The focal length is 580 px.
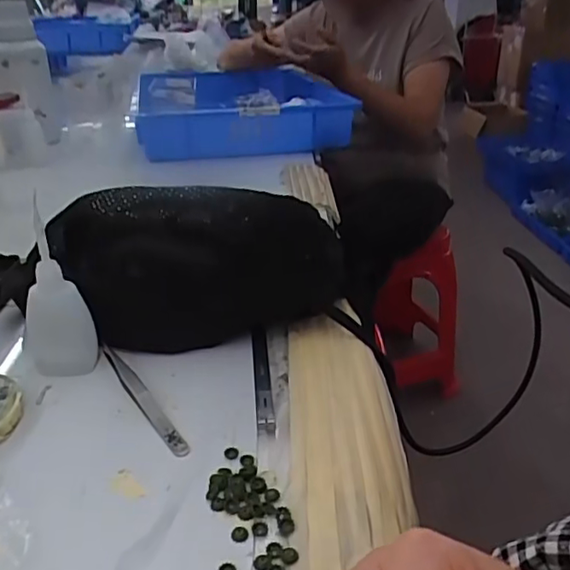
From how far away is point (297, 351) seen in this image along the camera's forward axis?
1.392 feet

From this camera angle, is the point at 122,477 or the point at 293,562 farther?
the point at 122,477

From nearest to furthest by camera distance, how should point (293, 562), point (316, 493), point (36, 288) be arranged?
point (293, 562)
point (316, 493)
point (36, 288)

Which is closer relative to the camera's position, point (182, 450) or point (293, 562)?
point (293, 562)

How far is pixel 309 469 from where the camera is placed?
32.1 centimetres

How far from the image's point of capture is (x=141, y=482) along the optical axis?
31.9 centimetres

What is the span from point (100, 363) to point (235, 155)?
65.3 cm

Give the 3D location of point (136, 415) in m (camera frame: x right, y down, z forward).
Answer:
(-0.094, 0.082, 0.368)

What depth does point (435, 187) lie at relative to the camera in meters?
1.366

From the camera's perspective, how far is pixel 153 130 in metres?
0.908

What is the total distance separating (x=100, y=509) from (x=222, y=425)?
0.085m

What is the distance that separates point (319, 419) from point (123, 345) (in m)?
0.161

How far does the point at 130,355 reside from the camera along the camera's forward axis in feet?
1.390

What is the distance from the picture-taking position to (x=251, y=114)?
0.892m

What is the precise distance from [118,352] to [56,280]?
0.227 feet

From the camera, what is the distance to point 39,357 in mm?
400

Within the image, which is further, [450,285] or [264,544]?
[450,285]

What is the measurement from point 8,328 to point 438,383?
133.2 cm

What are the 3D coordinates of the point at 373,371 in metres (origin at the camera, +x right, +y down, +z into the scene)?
(0.063, 0.061, 0.414)

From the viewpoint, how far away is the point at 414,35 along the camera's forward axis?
1.210m

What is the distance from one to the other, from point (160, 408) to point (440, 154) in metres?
1.134

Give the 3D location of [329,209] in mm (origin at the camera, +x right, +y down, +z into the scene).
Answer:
(56, -94, 727)

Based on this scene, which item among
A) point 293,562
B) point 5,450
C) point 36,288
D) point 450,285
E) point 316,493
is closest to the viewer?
point 293,562
